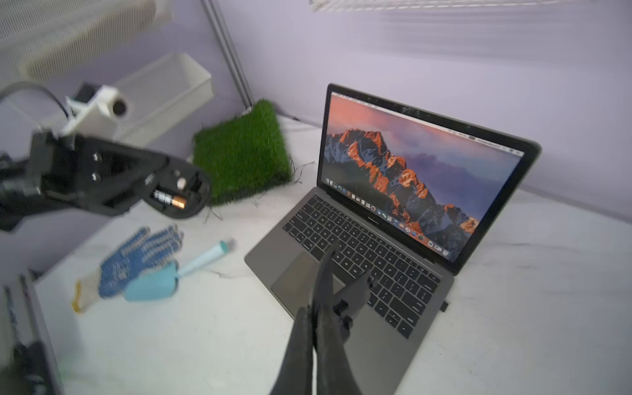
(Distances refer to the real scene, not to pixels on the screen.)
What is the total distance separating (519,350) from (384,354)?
0.565 feet

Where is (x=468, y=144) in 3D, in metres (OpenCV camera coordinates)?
(0.194, -0.055, 0.274)

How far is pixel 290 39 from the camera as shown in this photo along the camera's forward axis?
557mm

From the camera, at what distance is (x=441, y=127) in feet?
0.950

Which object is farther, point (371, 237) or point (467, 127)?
point (371, 237)

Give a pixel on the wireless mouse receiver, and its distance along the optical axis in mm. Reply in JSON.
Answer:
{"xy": [443, 305], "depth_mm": 327}

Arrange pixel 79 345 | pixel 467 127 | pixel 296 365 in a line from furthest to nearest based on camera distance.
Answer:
pixel 79 345
pixel 467 127
pixel 296 365

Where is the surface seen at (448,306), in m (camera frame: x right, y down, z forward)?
(0.203, 0.158, 0.331)

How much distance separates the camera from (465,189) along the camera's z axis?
0.295 m

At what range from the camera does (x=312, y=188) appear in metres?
0.517

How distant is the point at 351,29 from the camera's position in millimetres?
451

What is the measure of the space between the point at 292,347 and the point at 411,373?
318mm

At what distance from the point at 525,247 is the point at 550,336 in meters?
0.120

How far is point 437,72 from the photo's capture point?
16.06 inches

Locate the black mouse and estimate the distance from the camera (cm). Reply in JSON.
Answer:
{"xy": [181, 193], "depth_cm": 23.8}

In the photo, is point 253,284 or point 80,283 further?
point 80,283

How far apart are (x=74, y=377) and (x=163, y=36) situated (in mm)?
697

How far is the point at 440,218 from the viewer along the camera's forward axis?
13.08 inches

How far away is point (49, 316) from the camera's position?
1.487 ft
